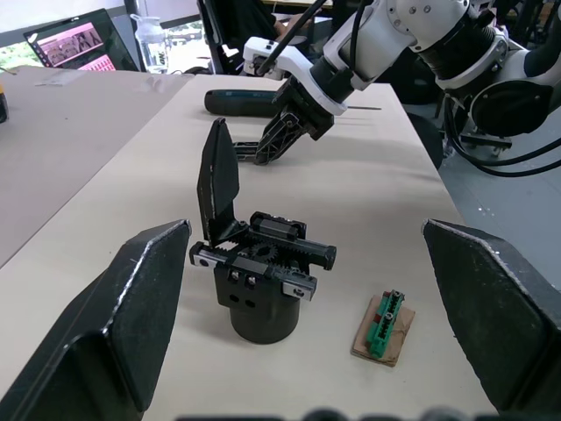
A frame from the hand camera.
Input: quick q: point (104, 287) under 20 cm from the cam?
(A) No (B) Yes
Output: B
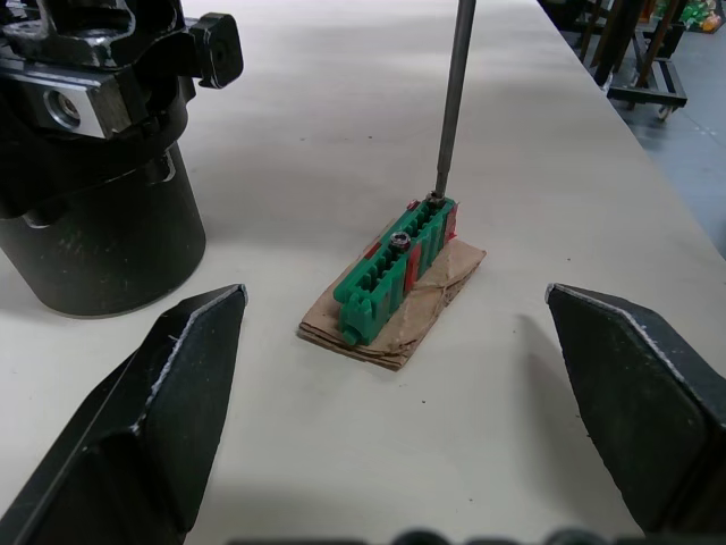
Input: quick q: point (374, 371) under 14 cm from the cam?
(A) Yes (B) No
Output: A
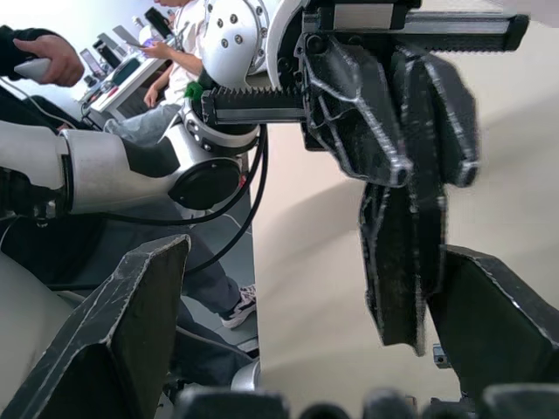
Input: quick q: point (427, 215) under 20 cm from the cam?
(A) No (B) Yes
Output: B
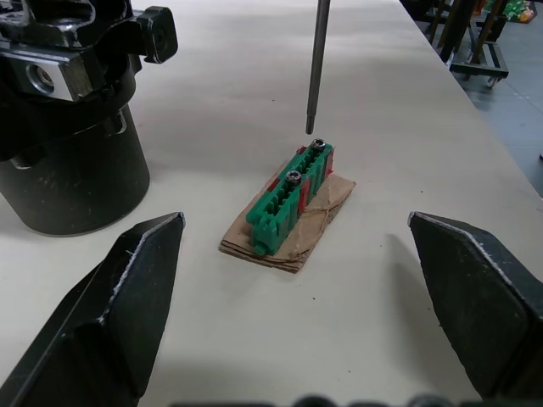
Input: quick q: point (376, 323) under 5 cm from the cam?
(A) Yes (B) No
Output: B
